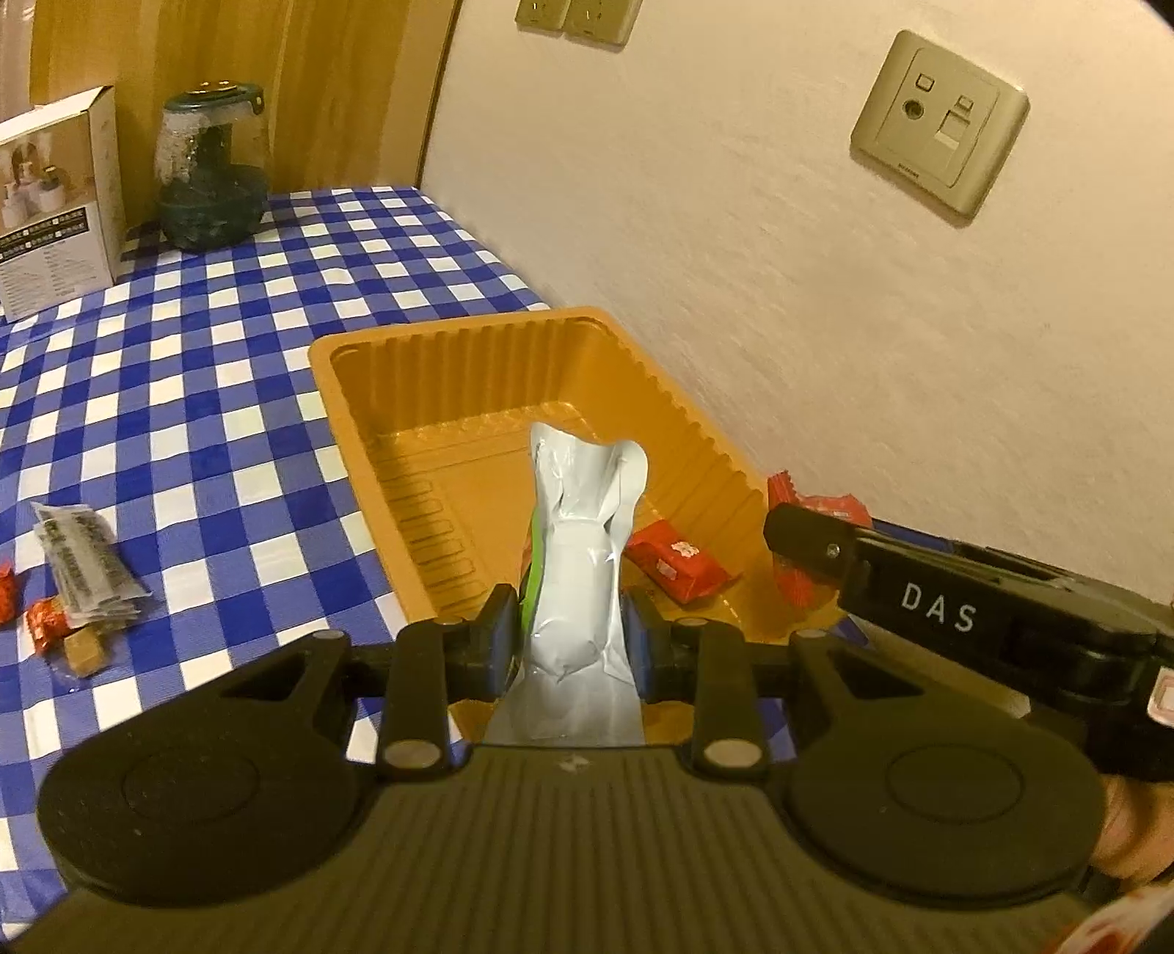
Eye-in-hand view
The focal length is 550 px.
Along the camera's axes, how far is it from the white packet @ 572,693 to the orange tray @ 430,409 in each of left/right, up/down and forward/back? Give it in centimetres.
Answer: left: 9.3, up: 9.3 and forward: 22.3
From the camera's view, compared with the orange tray @ 430,409, is the red snack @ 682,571 right or left?
Answer: right
Is the red snack too wide to fit between gripper fingers that open to 6.4 centimetres? Yes or no?
Answer: no
If the gripper picked up the white packet, would it bring it closer to the camera or farther from the camera to place it at the red snack?
Answer: farther
